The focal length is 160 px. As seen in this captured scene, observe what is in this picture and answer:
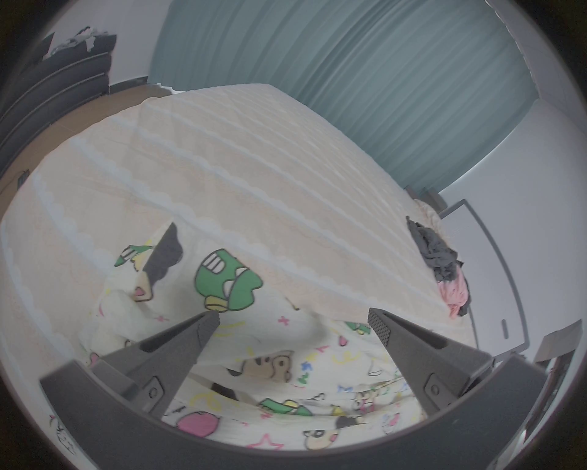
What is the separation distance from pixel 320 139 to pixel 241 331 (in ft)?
1.935

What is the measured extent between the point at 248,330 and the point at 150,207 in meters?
0.138

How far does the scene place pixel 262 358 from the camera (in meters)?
0.094

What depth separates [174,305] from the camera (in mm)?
87

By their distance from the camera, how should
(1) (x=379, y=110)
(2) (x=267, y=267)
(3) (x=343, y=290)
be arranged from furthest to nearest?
(1) (x=379, y=110) → (3) (x=343, y=290) → (2) (x=267, y=267)

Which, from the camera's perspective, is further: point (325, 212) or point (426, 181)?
point (426, 181)

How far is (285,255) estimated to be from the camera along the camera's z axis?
6.70 inches

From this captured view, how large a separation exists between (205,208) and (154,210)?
0.050 meters

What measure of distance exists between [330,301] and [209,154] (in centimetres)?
24.4

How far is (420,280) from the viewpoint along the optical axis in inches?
14.22

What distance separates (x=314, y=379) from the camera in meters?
0.100

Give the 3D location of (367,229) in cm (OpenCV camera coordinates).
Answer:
(15.7, -1.2, 31.3)

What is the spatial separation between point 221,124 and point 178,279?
0.283 meters

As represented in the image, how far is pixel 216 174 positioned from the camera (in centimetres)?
17.8

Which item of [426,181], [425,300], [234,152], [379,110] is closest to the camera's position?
[234,152]

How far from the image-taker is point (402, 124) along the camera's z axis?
101.9 centimetres

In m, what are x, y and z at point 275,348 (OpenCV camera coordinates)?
(-0.012, 0.085, 0.102)

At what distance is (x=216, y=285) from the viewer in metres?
0.111

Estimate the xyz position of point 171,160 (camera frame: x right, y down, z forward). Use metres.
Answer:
(-0.146, -0.090, 0.151)

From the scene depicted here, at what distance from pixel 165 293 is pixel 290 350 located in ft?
0.332

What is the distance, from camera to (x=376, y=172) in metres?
0.773

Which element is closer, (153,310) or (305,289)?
(153,310)

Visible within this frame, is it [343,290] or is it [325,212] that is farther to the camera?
[325,212]
